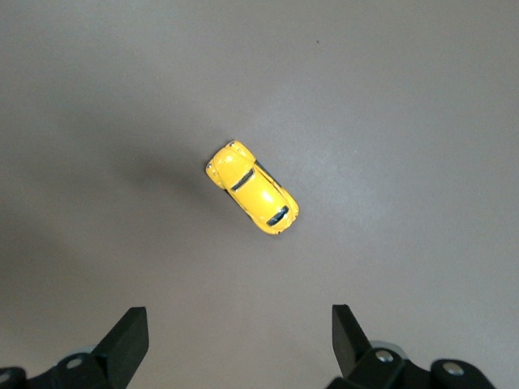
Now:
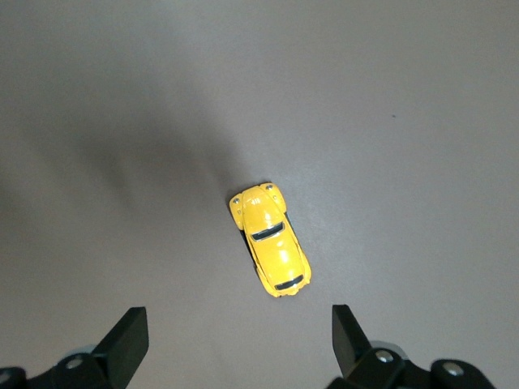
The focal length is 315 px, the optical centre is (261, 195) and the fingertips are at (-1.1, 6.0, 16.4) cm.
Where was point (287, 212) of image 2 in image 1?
[257, 160]
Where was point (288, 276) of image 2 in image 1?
[276, 211]
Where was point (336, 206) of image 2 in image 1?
[299, 139]
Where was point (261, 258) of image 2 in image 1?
[245, 203]
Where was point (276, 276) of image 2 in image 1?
[267, 215]
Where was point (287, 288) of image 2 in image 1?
[279, 221]
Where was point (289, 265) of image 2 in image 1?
[274, 202]
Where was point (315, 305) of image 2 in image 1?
[314, 230]
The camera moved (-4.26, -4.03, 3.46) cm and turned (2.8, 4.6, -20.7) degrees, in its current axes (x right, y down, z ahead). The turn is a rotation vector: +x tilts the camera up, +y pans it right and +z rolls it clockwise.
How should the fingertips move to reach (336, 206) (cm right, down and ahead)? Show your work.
Match in image 1: (299, 139)
Lens distortion: small
Corrected for the turn = (299, 139) rotated by (-2.8, -4.6, 20.7) degrees = (288, 167)
Disparity in x = 288 - 336 = -48 px
Pixels from centre = 288 - 261 = 27 px
Depth = (focal length · move right - pixels from centre · move ahead) / disparity = (315 · (-4.26) - 27 · 3.46) / (-48) = (-1341.9 - 93.42) / (-48) = -1435.32 / (-48) = 29.9 cm
Right of the camera = (x - centre x) · depth / focal length = (336 - 261) · 29.9 / 315 = 7.1 cm
Down from the camera = (y - centre y) · depth / focal length = (206 - 195) · 29.9 / 315 = 1.0 cm
From the fingertips = (right, down, depth) - fingertips = (7.1, 1.0, 29.9) - (-1.1, 6.0, 16.4) = (8.2, -5.0, 13.5) cm
Would closing now pinch that exact spot? no
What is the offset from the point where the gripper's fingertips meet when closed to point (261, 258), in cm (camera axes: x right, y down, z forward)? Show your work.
Match in image 1: (245, 203)
Lens distortion: small
Corrected for the turn = (245, 203) rotated by (-2.8, -4.6, 20.7) degrees = (215, 207)
Disparity in y = 207 - 258 = -51 px
Pixels from centre = 207 - 195 = 12 px
Depth = (focal length · move down - pixels from centre · move ahead) / disparity = (315 · (-4.03) - 12 · 3.46) / (-51) = (-1269.45 - 41.52) / (-51) = -1310.97 / (-51) = 25.7 cm
Right of the camera = (x - centre x) · depth / focal length = (261 - 261) · 25.7 / 315 = 0.0 cm
Down from the camera = (y - centre y) · depth / focal length = (258 - 195) · 25.7 / 315 = 5.1 cm
From the fingertips = (right, down, depth) - fingertips = (0.0, 5.1, 25.7) - (-1.1, 6.0, 16.4) = (1.1, -0.9, 9.3) cm
Would closing now pinch that exact spot? no
